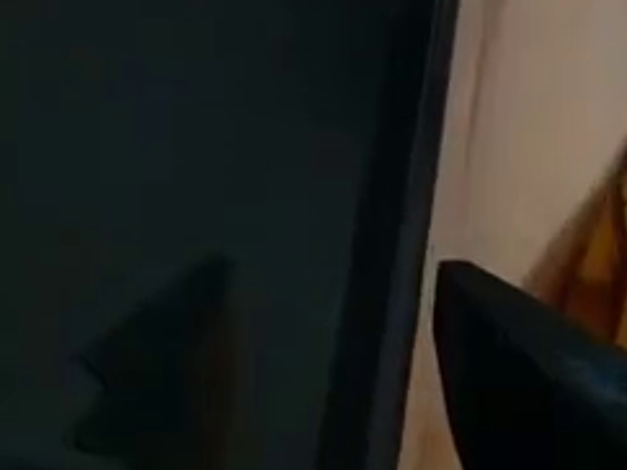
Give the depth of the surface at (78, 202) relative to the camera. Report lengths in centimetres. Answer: 27.5
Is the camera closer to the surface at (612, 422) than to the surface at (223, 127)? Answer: Yes.
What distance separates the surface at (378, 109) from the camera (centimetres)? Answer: 31.0
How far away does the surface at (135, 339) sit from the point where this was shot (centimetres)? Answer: 8.1
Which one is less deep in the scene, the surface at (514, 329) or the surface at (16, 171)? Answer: surface at (514, 329)
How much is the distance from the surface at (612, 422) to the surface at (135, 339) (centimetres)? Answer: 4.3
